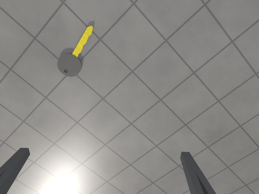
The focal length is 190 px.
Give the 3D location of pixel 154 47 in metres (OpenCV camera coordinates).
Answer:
(0.024, -0.047, 0.186)

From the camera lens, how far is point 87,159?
246mm

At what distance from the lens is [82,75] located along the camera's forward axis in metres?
0.20

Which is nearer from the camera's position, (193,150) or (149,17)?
(149,17)

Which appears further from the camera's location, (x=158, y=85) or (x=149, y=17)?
(x=158, y=85)

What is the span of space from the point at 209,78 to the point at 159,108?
60mm

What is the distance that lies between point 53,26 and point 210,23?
144mm

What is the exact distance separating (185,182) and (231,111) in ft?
0.38

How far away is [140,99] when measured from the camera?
0.689ft

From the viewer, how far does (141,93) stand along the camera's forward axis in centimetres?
20.7

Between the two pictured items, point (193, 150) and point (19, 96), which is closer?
point (19, 96)

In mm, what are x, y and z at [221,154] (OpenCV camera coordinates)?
(113, 71, 239)

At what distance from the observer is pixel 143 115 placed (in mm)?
218

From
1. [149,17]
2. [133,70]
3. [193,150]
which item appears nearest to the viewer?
[149,17]

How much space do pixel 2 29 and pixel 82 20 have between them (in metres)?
0.08

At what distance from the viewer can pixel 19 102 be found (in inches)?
8.44

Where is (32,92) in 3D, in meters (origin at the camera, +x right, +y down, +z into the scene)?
(-0.105, -0.005, 0.209)

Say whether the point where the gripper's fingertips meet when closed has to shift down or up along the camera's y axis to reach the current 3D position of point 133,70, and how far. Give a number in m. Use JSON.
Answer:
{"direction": "up", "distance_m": 0.054}

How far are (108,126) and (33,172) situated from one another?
127 millimetres

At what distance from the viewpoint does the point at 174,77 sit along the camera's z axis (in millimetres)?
199

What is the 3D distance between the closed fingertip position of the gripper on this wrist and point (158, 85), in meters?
0.12

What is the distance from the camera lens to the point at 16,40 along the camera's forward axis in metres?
0.19

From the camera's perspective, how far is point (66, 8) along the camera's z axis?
0.568ft

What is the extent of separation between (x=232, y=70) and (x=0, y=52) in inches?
9.06

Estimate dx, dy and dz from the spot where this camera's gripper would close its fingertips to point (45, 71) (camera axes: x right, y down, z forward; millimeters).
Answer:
(-74, -54, 101)

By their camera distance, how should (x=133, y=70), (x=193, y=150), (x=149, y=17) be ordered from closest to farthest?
1. (x=149, y=17)
2. (x=133, y=70)
3. (x=193, y=150)

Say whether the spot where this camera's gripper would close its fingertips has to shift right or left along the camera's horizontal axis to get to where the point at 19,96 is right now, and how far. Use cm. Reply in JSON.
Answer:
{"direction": "left", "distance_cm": 10.7}
